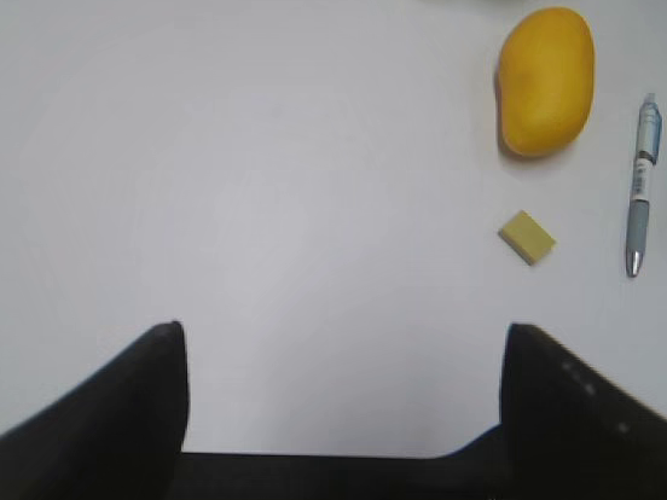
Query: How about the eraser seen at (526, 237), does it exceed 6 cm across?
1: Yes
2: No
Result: 2
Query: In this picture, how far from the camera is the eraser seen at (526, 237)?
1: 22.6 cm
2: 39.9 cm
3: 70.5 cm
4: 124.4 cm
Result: 2
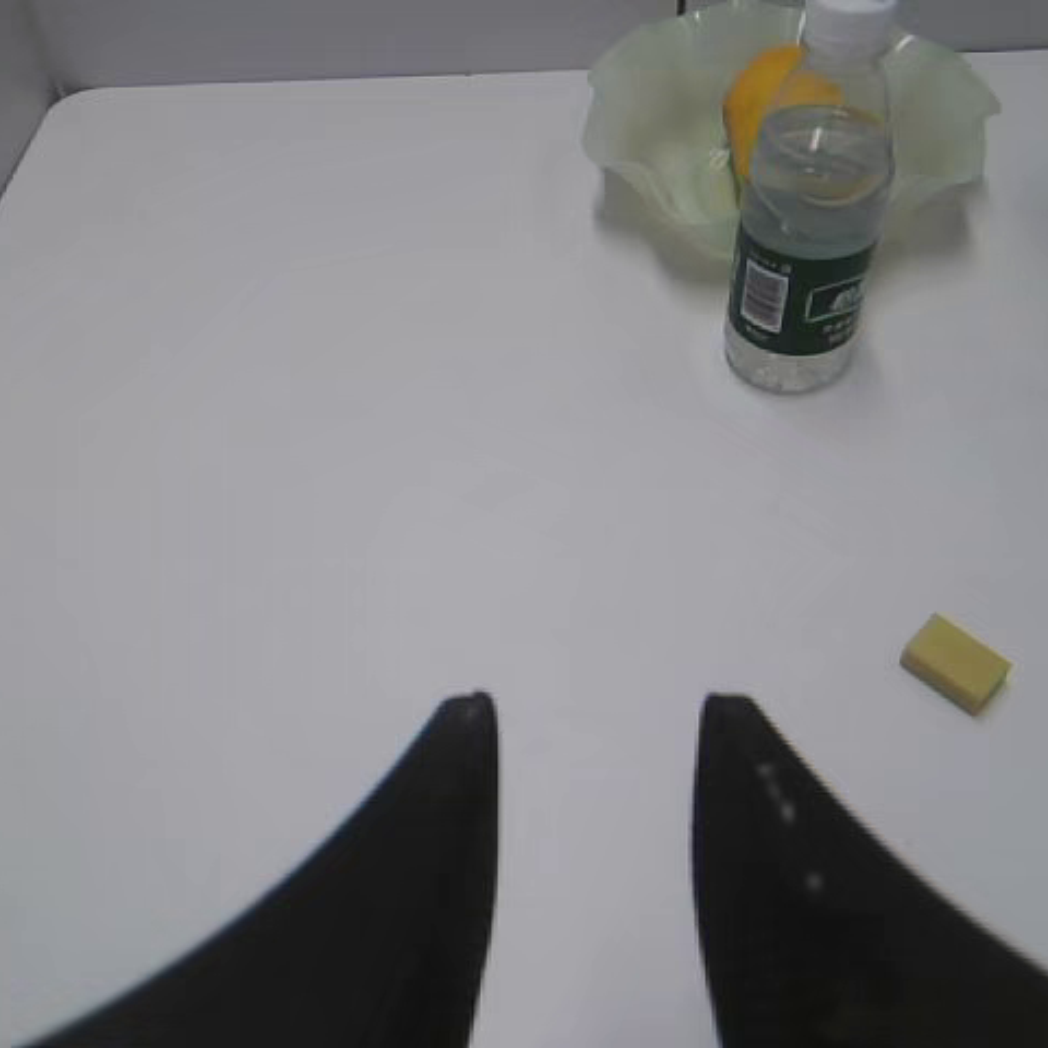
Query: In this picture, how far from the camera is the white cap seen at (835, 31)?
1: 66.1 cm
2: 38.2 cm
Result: 2
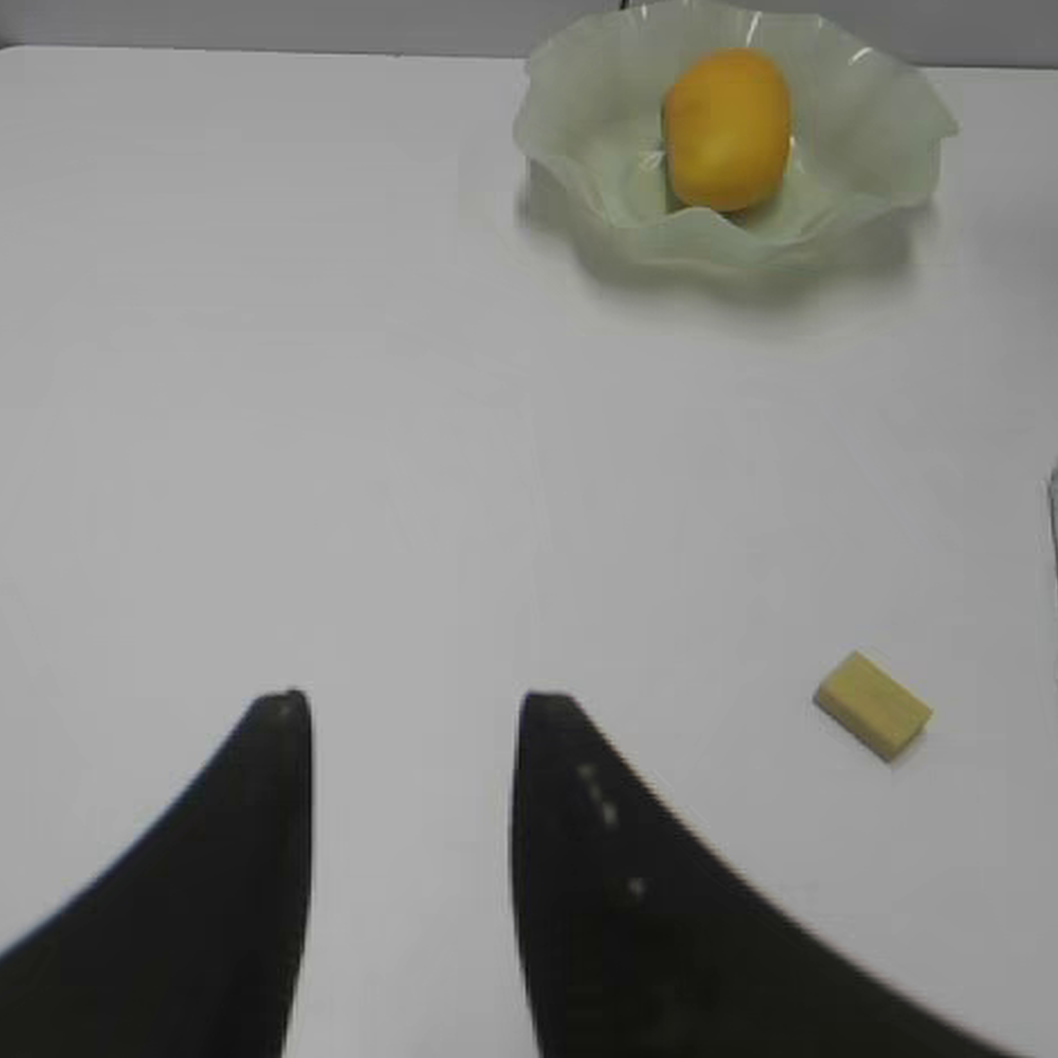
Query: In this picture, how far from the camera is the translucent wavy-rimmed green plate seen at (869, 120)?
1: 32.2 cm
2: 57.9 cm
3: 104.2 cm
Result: 2
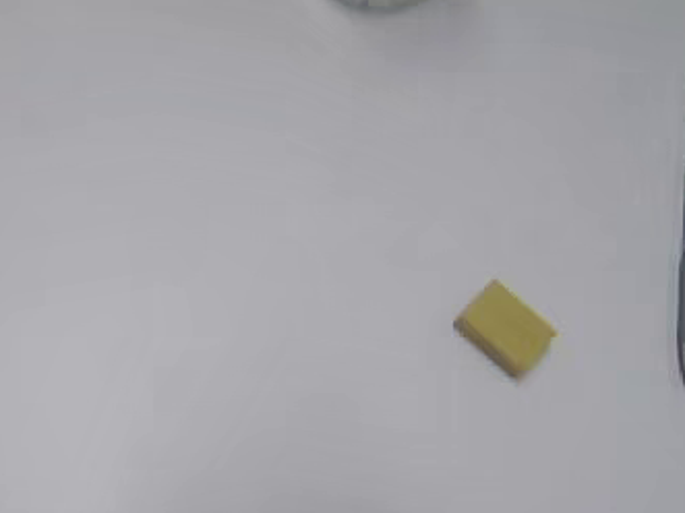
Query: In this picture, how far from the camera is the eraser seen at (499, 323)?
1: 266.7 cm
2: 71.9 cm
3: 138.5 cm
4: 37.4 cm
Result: 4
